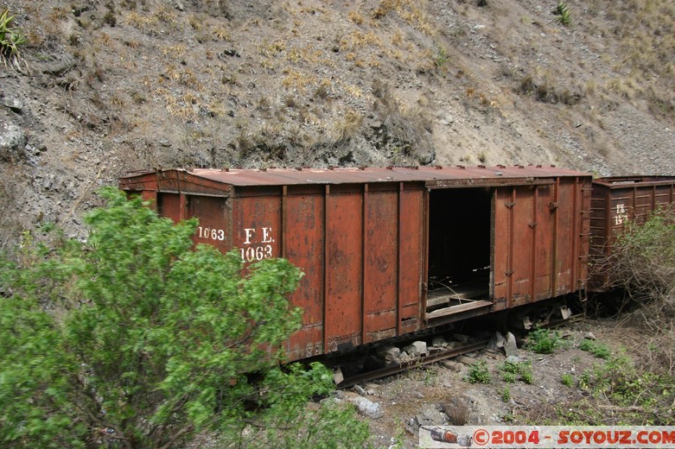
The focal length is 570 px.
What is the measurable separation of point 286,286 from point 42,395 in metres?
1.81

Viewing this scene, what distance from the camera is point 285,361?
480cm

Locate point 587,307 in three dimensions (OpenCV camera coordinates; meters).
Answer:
(6.01, 2.00, 13.62)

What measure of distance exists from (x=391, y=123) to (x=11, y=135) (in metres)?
10.9

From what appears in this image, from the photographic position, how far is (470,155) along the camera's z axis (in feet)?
69.3

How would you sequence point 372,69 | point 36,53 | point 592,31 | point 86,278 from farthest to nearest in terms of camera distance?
point 592,31, point 372,69, point 36,53, point 86,278

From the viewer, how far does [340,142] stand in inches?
671

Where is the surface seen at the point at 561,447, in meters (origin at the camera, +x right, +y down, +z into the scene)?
(2.79, 2.79, 7.07)

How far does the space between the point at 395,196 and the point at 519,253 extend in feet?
11.2

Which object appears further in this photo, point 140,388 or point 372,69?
point 372,69

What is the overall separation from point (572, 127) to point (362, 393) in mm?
22525

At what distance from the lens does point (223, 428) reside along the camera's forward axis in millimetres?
4219

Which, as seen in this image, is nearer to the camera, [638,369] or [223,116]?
[638,369]

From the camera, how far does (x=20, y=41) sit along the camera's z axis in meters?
13.7

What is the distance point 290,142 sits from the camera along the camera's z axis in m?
16.2

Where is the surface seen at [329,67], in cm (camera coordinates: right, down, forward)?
(-28, -561, 2025)

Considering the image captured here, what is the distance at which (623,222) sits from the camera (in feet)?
42.3

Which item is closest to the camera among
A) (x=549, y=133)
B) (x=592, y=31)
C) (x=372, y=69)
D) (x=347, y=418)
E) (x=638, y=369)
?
(x=347, y=418)

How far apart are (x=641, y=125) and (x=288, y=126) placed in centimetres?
2127

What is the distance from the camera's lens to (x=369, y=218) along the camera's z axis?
8.42 m

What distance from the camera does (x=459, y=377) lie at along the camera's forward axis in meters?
9.33

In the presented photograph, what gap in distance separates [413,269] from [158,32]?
506 inches
